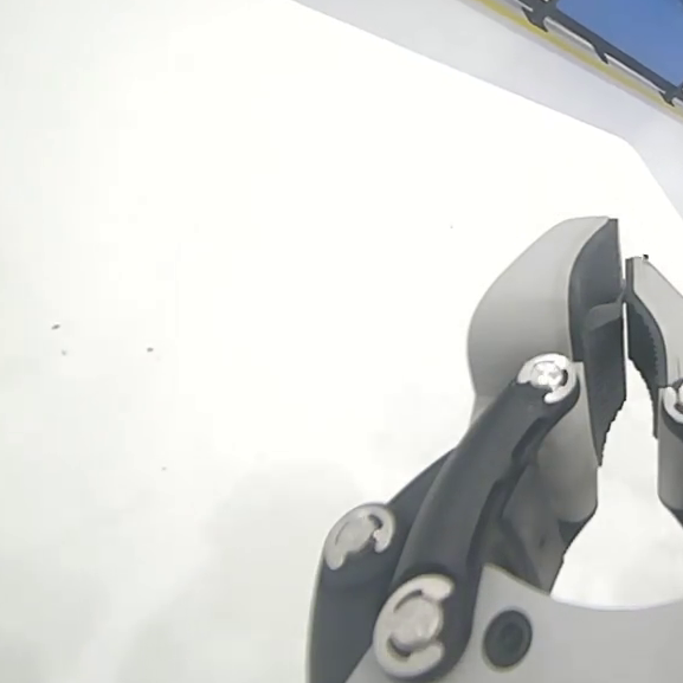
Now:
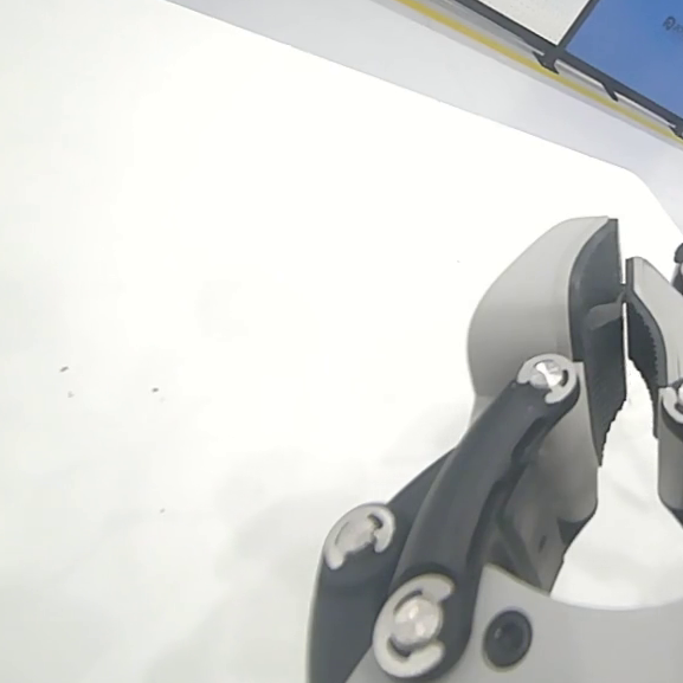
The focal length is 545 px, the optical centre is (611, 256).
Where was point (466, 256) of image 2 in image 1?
[455, 220]
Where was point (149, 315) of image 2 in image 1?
[132, 276]
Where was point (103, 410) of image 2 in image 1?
[88, 373]
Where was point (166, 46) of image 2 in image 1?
out of view
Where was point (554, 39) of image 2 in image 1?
out of view
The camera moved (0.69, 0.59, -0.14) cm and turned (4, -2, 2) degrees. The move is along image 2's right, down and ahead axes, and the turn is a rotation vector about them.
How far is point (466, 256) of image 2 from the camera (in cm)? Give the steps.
Match in image 1: (455, 220)
Lens distortion: small
With the camera's turn undone = (455, 220) rotated by (-4, 2, -2) degrees = (475, 263)
Parallax in x = 475 - 466 = 9 px, too small to triangulate
Estimated depth ≈ 42.2 cm
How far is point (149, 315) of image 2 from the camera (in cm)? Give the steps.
Match in image 1: (132, 276)
Lens distortion: too large to triangulate
Estimated depth ≈ 23.7 cm
